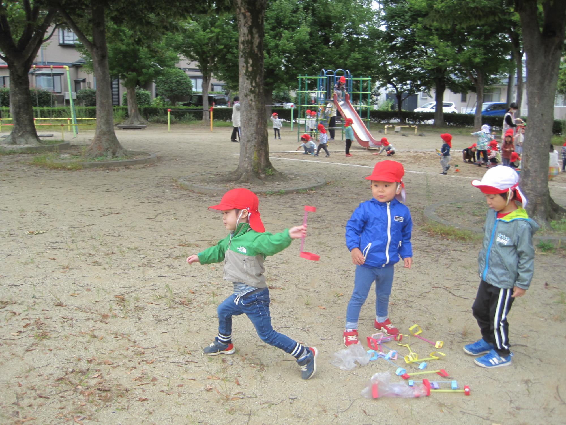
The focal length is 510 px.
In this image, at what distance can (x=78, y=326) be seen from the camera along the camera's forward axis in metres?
4.28

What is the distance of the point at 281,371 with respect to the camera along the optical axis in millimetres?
3730

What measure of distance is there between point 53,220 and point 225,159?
7.84m

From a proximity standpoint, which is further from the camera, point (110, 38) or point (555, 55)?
point (110, 38)

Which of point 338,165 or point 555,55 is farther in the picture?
point 338,165

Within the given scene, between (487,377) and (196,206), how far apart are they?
5952mm

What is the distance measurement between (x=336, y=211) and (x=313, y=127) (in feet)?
52.6

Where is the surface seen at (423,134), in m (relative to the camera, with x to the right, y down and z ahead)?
(8.02, -4.47, 29.28)

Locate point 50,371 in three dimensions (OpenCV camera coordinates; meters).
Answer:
(-1.62, 1.11, 3.59)

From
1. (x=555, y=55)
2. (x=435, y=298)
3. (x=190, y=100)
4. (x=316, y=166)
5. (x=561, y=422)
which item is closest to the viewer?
(x=561, y=422)

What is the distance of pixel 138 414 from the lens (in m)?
3.15

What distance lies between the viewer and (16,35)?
20.4m

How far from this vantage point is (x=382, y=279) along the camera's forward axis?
13.5 feet

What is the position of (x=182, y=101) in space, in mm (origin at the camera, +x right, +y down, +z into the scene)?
(-8639, -9540, 44156)

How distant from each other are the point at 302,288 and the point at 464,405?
2.22 metres

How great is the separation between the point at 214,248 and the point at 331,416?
140 cm

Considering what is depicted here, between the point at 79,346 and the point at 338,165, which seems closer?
the point at 79,346

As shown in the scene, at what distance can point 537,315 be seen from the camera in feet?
15.5

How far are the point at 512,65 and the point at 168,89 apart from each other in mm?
25349

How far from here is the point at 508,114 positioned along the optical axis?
14594 millimetres

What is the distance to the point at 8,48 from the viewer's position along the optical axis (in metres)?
16.5

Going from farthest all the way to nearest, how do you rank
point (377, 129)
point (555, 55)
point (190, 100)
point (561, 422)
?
point (190, 100)
point (377, 129)
point (555, 55)
point (561, 422)

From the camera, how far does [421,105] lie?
2248 inches
